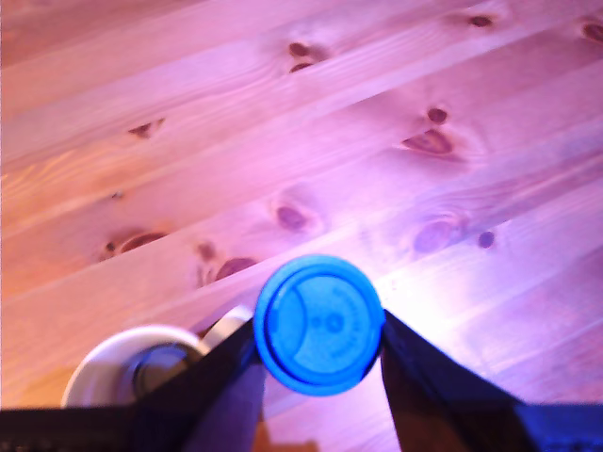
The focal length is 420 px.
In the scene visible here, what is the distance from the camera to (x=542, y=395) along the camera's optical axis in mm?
299

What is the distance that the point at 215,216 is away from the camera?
1.069 feet

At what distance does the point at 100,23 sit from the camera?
37.0 centimetres

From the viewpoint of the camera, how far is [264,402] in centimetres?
29.1

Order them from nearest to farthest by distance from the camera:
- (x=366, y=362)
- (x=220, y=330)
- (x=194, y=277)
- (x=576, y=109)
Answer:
(x=366, y=362), (x=220, y=330), (x=194, y=277), (x=576, y=109)

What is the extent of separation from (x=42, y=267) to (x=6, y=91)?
156 millimetres

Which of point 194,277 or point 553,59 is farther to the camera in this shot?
point 553,59

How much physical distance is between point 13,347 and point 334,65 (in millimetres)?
326

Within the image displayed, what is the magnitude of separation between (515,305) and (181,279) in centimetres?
24.7

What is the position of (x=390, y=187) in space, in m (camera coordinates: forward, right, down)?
(0.337, 0.068, -0.033)

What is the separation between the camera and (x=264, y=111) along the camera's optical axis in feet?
1.15

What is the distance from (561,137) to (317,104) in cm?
20.4

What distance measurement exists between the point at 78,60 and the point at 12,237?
156 millimetres

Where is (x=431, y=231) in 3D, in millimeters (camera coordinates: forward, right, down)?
(329, 99, 1)

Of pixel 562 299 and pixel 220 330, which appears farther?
pixel 562 299

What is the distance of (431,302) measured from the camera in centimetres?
31.4

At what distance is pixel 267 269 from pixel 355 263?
2.63 inches

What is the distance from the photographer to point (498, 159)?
347mm

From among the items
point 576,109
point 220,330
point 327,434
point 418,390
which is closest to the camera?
point 418,390

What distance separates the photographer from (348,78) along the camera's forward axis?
1.190 ft

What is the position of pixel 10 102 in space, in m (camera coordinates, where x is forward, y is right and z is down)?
(0.346, -0.239, -0.104)

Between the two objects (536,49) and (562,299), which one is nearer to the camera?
(562,299)

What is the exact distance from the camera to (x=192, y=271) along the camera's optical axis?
0.31m
